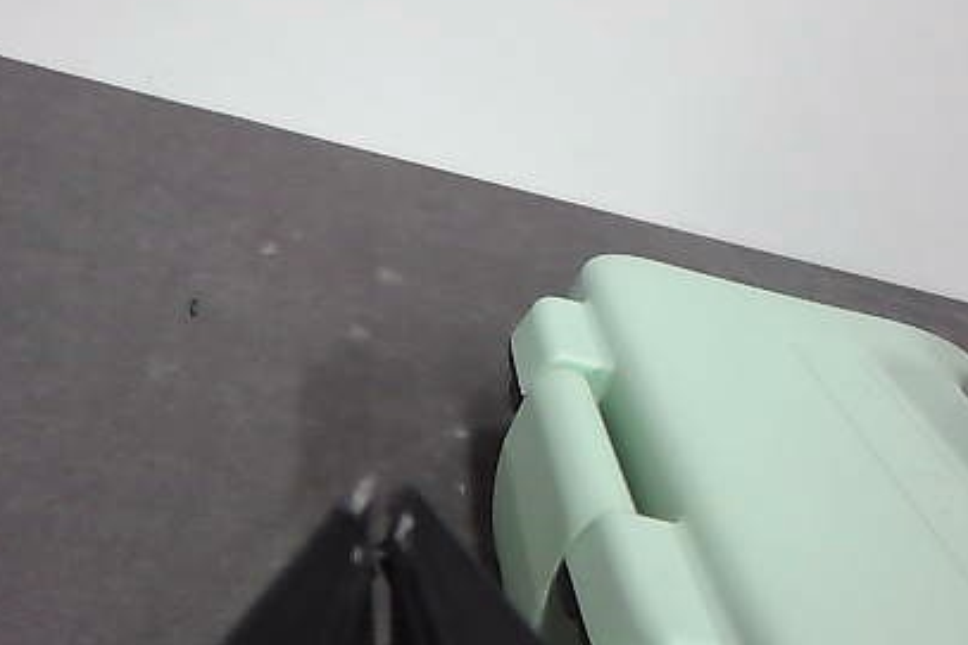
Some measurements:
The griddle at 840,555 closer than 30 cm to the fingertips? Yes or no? yes
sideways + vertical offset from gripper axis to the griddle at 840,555 right: 11.3 cm, then down: 9.1 cm
